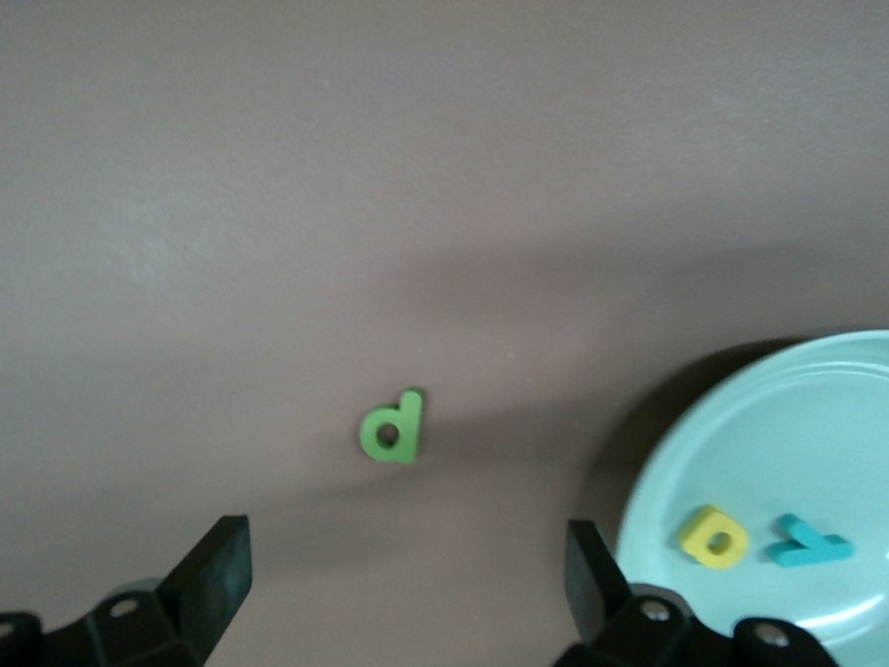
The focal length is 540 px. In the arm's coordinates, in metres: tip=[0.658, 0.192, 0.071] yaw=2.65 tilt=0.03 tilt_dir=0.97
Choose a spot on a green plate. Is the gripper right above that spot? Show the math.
Green plate: at (818, 417)
Where the gripper would land: (422, 445)
Error right in the picture: about 0.172 m
Error up in the picture: about 0.013 m
Picture right, in the arm's axes = (cos(yaw), sin(yaw)) = (cos(2.65), sin(2.65)) = (-0.882, 0.472)
Picture up, in the arm's axes = (-sin(yaw), cos(yaw)) = (-0.472, -0.882)
Move = error right * picture right + error up * picture up = 0.172 * (-0.882, 0.472) + 0.013 * (-0.472, -0.882) = (-0.158, 0.070) m
Goal = tip + move = (0.658, 0.192) + (-0.158, 0.070) = (0.500, 0.262) m
Length of the move = sqrt((-0.158)^2 + 0.070^2) = 0.173 m
Lined up (within 0.02 m)? 0.173 >= 0.02, so no
